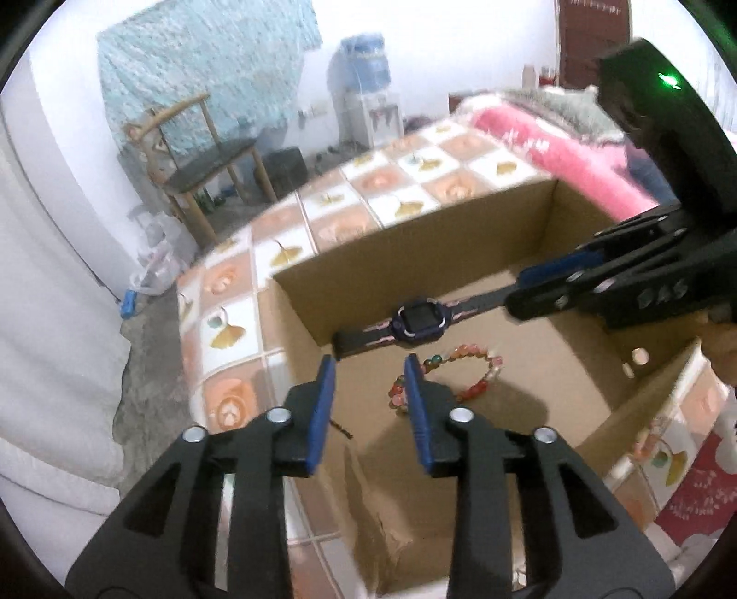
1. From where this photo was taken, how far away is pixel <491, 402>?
About 22.0 centimeters from the camera.
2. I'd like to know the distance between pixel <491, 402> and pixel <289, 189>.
Looks like 132.9 centimeters.
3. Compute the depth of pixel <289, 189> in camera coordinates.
Pixel <289, 189> sits about 128.5 centimeters away.
